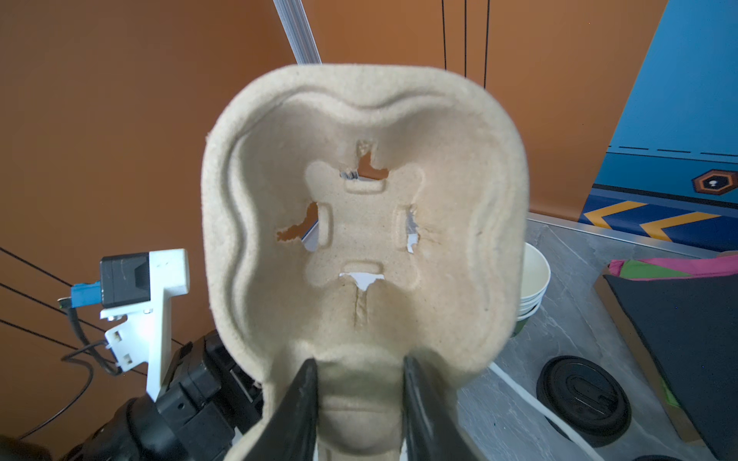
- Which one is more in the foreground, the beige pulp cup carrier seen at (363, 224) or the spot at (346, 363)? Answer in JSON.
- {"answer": "spot at (346, 363)"}
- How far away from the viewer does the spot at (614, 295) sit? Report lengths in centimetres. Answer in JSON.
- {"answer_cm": 36.8}
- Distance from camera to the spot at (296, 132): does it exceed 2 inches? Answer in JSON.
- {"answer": true}
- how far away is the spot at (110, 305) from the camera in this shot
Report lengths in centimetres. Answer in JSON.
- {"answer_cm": 16.3}
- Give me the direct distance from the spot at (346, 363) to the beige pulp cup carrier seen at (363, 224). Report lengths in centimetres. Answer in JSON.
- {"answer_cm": 5.7}
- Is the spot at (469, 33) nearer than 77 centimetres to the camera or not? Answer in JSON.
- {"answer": true}
